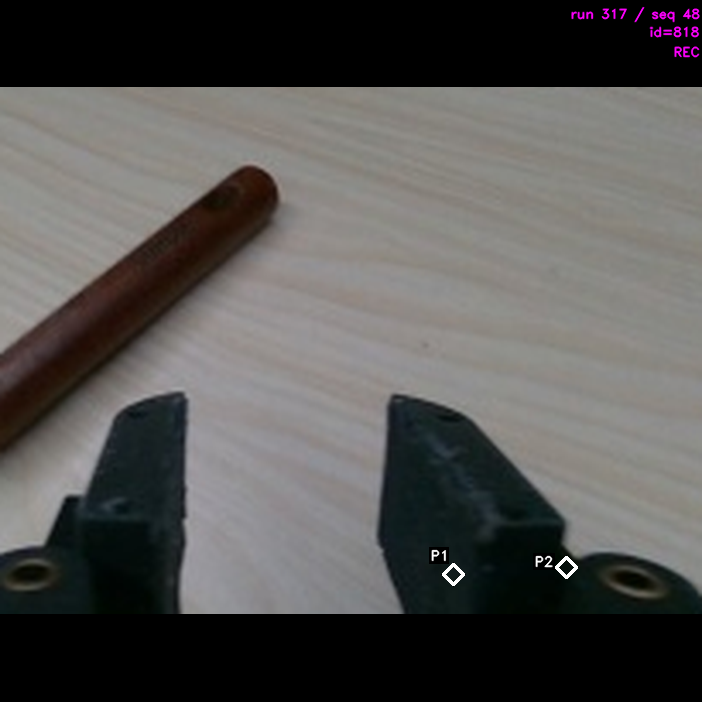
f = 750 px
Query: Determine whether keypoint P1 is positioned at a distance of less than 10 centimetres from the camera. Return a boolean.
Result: true
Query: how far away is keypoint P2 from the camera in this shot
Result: about 7.6 centimetres
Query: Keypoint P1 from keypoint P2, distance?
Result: about 1.1 centimetres
